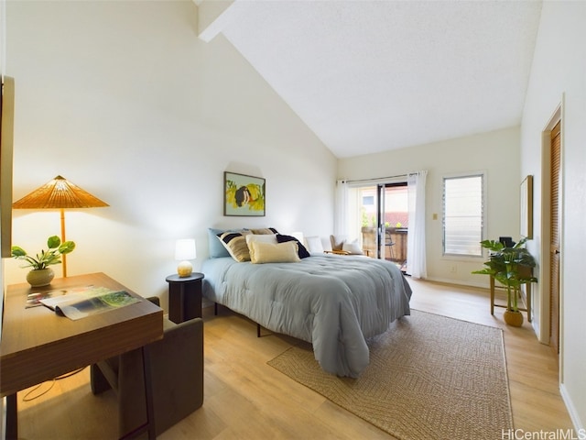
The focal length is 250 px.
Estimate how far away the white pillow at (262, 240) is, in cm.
312.4
